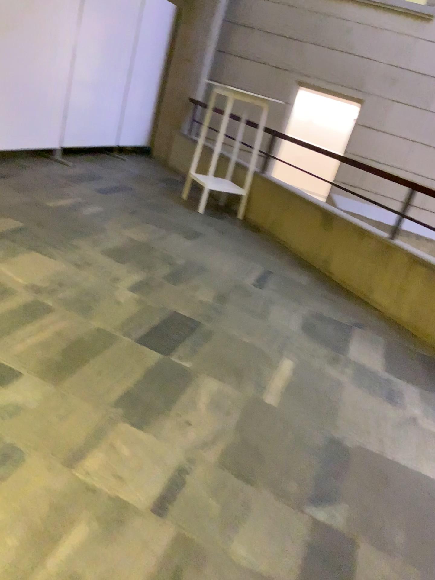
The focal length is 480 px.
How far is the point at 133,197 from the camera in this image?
15.2ft

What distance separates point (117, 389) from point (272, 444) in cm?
63

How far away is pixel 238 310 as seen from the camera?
9.48 ft

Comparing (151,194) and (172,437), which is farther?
(151,194)

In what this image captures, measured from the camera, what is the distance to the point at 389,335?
10.4 ft

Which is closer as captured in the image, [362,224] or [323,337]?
[323,337]

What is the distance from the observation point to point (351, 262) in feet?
12.5

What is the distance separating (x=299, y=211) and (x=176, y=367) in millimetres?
2682

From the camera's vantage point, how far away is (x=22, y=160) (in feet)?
15.6

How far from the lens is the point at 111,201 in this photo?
428 centimetres

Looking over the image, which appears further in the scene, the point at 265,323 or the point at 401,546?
the point at 265,323

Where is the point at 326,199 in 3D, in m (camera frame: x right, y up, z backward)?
(0.98, 0.75, -4.28)

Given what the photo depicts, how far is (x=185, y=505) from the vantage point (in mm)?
1457

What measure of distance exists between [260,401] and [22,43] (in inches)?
146

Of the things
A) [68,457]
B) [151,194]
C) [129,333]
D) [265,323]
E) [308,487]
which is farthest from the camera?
[151,194]

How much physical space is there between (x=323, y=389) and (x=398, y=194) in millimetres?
1978

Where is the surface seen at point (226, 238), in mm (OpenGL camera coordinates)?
(86, 402, -4223)

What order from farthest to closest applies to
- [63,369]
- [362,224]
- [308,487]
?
[362,224], [63,369], [308,487]

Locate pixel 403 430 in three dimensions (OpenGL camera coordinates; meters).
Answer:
(0.85, -0.67, -2.19)

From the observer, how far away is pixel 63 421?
5.40 ft

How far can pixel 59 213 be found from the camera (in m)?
3.63

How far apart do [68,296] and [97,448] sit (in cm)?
108

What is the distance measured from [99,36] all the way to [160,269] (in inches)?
124
